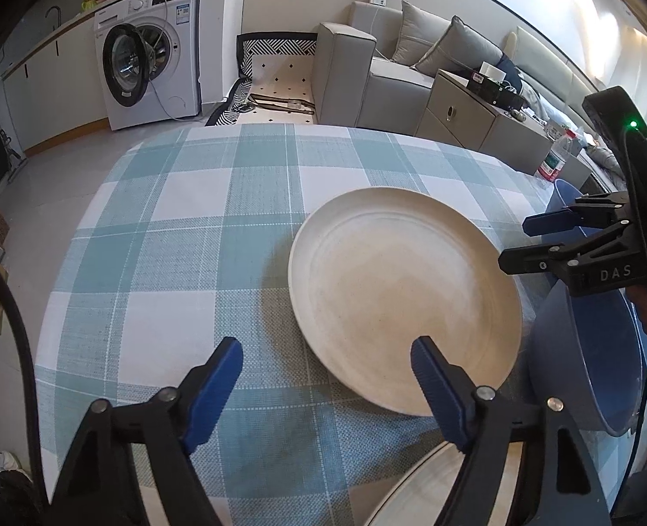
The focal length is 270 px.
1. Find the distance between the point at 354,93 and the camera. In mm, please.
1036 millimetres
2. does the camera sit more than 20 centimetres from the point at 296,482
Nope
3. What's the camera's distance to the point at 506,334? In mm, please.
171 millimetres
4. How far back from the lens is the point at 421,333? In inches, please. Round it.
7 inches
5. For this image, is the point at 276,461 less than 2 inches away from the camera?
Nope
